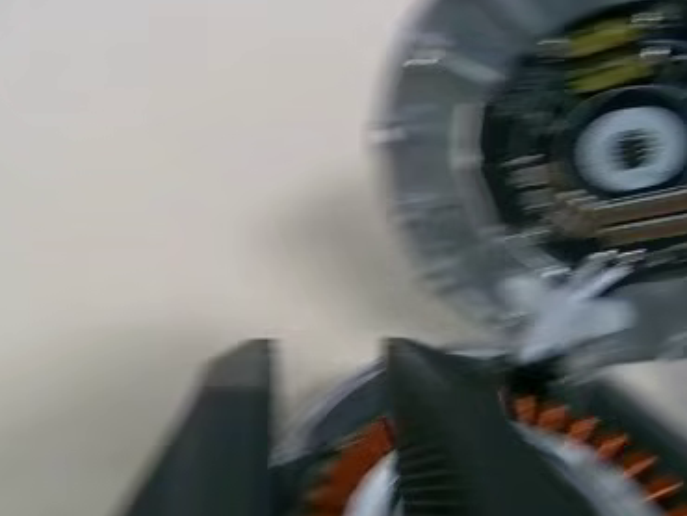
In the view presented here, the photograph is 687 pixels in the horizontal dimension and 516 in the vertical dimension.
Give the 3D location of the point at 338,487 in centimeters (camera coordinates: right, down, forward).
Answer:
(-0.1, 4.4, 13.8)

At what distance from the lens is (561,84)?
13.6 cm

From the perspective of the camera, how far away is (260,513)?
0.215ft

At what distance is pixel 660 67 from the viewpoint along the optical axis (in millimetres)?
131

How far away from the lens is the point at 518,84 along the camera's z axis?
0.137 meters

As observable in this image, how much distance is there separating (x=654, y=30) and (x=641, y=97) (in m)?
0.012

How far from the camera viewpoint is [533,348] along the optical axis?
0.155 metres

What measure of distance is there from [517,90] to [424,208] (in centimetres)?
2.9

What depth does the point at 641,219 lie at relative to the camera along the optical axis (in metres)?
0.144

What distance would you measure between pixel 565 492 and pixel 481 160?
8.4cm

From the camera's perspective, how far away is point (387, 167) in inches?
5.90

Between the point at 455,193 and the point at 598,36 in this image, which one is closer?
the point at 598,36

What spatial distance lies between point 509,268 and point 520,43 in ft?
0.145

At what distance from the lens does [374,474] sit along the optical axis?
5.51 inches

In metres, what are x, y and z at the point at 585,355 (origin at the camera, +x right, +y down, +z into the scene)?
(0.049, 0.020, 0.154)

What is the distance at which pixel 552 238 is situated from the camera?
0.489ft

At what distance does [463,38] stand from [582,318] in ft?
0.196

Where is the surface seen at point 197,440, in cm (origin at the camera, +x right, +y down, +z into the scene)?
(-1.5, 1.9, 7.3)

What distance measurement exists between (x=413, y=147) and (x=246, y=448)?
0.088 meters

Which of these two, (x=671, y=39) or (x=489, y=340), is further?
(x=489, y=340)
